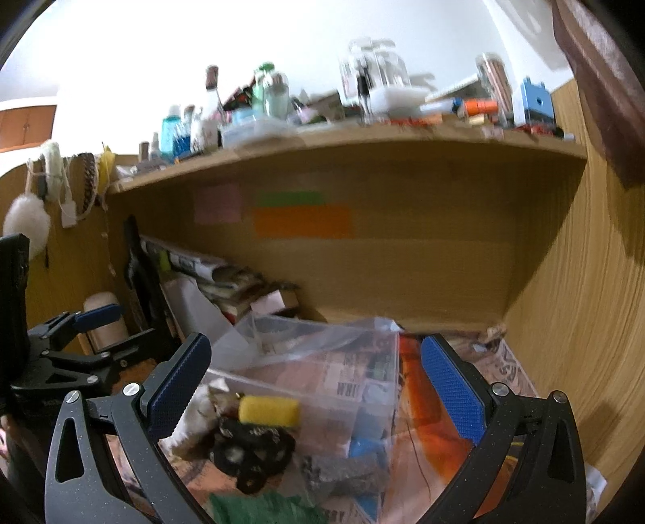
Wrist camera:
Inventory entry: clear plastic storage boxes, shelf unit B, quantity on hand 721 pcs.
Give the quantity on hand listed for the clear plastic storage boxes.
The listed quantity on hand is 721 pcs.
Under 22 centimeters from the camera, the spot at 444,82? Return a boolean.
False
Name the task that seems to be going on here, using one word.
Tidying
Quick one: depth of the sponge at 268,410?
Approximately 22.0 centimeters.
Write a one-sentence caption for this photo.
Robot grippers with blue pads reach toward a cluttered wooden shelf unit holding bottles, papers and a clear plastic box.
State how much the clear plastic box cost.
Can't tell from the photo.
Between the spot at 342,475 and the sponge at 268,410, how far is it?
Approximately 11.1 centimeters.
